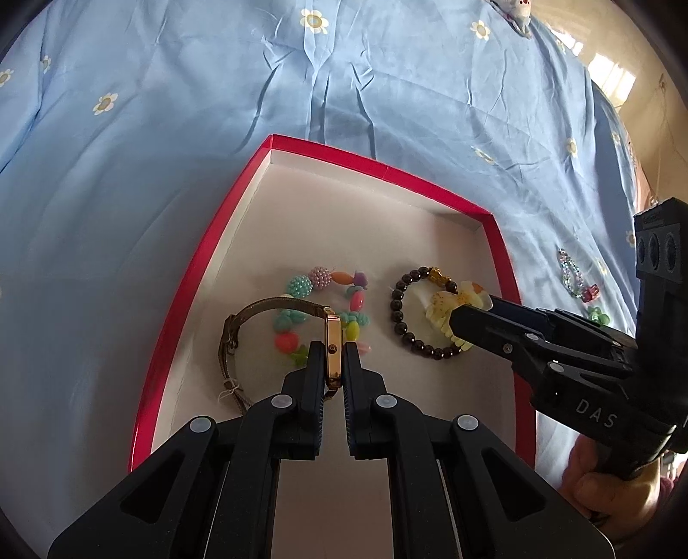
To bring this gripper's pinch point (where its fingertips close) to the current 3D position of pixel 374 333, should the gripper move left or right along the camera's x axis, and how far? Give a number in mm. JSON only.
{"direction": "right", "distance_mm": 25}

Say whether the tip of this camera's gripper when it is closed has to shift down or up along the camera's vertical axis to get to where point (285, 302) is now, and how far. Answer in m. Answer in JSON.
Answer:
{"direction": "up", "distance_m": 0.025}

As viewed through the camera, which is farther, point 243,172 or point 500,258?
point 500,258

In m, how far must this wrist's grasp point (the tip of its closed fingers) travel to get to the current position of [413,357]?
0.053

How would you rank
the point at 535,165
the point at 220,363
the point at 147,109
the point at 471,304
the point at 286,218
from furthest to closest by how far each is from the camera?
the point at 535,165 > the point at 147,109 > the point at 286,218 > the point at 471,304 > the point at 220,363

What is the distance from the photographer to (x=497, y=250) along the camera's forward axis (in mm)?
196

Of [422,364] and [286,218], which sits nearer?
[422,364]

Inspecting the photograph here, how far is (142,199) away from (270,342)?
0.151 meters

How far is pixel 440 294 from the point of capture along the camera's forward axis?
0.498 feet

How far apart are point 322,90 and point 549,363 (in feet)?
1.261

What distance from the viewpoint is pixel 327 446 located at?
11.2 centimetres

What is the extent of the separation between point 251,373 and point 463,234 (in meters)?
0.206

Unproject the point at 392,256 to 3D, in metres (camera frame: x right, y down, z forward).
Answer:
(0.042, -0.019, 0.184)

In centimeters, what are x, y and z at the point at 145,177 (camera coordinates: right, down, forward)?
(-16.4, -9.3, 17.8)

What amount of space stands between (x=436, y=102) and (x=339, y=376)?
42.8 cm

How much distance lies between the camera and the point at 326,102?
29.4 centimetres

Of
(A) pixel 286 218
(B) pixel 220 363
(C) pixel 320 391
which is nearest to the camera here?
(C) pixel 320 391

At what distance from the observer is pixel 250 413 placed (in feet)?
0.234

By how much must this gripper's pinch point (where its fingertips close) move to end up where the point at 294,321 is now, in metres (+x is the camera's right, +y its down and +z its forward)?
(-0.020, -0.014, 0.009)

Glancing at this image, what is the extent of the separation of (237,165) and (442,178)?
20.6 cm

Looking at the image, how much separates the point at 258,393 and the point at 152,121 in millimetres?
322

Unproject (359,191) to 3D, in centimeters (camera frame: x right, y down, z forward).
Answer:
(2.2, -7.4, 20.7)

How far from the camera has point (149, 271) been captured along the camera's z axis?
0.123 metres

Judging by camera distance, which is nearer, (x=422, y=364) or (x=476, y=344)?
(x=476, y=344)

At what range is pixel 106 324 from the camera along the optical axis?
0.331ft

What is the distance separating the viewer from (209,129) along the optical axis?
0.772ft

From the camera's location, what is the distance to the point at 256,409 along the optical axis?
0.073 m
